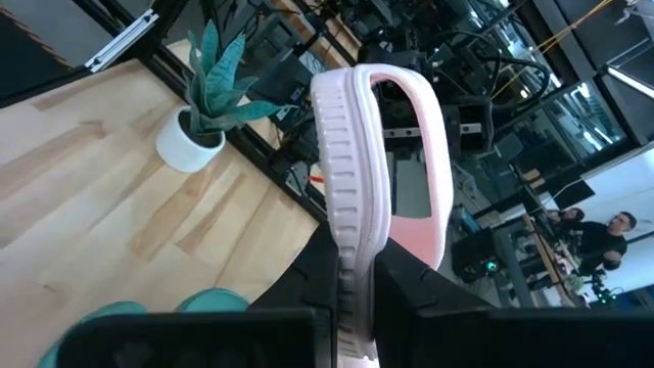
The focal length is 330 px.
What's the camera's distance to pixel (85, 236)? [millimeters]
Around 430 millimeters
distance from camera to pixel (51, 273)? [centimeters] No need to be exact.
Around 38 centimeters
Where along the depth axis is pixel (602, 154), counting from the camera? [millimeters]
Around 3986 millimeters
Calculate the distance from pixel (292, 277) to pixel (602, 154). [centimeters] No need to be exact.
Around 517 centimeters
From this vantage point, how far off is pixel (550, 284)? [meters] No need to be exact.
Around 3.03 meters
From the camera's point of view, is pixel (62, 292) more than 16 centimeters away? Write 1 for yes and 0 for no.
1
